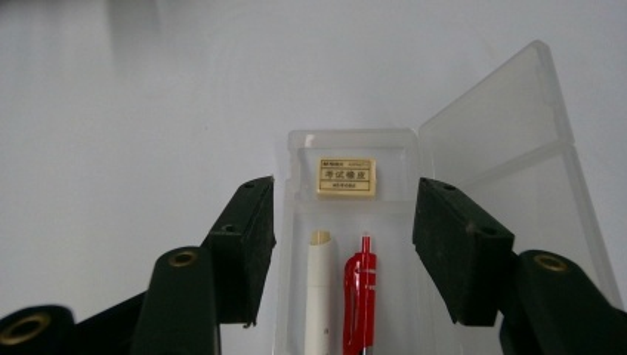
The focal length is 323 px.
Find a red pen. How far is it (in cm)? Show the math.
Position in the image: (360, 301)
Edge pixels: (344, 294), (374, 295)
Size in the image = sqrt((374 - 344)^2 + (295 - 294)^2) = 30 px
Physical size: about 1.5 cm
Depth = focal length * physical size / size in the image = 323 * 1.5 / 30 = 16.1 cm
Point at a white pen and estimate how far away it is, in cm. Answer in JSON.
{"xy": [318, 295], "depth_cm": 16.0}
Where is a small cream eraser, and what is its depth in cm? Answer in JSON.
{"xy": [345, 178], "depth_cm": 17.6}
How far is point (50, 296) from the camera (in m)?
0.183
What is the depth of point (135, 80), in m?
0.233
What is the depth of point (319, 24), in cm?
23.6
